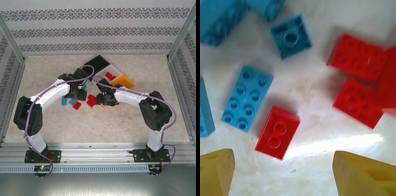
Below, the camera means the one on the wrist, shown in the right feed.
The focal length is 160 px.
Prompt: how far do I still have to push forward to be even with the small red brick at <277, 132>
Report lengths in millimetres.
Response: 65 millimetres

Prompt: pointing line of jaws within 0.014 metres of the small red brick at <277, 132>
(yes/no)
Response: no

